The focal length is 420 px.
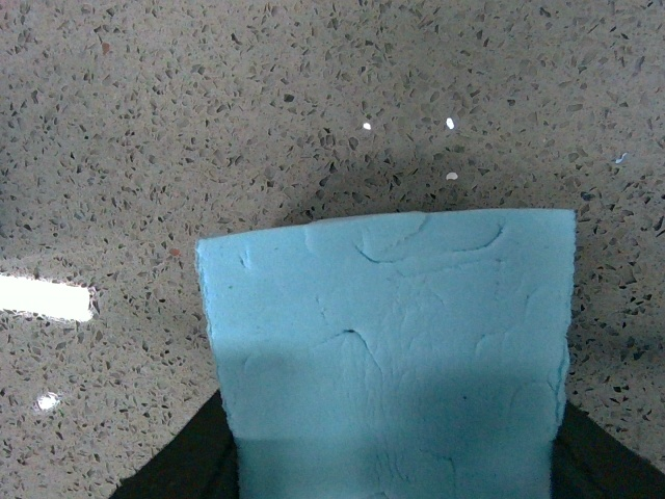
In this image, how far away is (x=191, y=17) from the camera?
0.416 ft

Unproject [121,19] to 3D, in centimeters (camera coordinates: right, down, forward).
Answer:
(-6.7, -7.5, 13.0)

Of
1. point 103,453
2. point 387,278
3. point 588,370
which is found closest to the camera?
point 387,278

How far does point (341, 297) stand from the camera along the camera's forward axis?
0.068m

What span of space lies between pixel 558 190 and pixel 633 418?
6.8cm

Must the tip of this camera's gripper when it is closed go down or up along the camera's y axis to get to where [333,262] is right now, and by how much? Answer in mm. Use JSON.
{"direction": "up", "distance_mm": 21}

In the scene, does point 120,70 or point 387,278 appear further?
point 120,70

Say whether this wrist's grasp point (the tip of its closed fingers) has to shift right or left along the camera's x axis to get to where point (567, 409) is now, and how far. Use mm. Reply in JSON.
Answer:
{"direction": "right", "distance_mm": 34}

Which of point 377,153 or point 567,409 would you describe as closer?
point 567,409

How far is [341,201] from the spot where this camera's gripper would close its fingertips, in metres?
0.045

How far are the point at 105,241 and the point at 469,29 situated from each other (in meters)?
0.130

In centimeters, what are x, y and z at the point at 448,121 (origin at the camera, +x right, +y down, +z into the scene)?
(3.3, -3.8, 11.7)

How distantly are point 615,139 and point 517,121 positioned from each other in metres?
0.026

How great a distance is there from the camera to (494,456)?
7.1cm

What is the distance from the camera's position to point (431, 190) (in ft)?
0.391

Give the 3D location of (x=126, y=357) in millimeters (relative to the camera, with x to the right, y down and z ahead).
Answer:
(-70, 35, 139)

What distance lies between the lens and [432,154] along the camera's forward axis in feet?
0.389

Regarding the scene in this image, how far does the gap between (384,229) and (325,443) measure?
38 millimetres

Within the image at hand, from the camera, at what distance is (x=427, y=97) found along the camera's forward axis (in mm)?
118

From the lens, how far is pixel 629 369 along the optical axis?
116 millimetres

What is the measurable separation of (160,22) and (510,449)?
14.8 cm

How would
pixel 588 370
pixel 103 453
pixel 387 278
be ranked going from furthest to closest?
pixel 103 453 > pixel 588 370 > pixel 387 278

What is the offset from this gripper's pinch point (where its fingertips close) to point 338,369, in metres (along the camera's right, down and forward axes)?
(-0.007, -0.003, -0.031)

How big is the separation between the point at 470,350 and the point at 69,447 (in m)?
0.150

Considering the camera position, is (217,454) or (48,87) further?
(48,87)

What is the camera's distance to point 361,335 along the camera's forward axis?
0.225 feet

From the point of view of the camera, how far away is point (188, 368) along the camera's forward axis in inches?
5.36
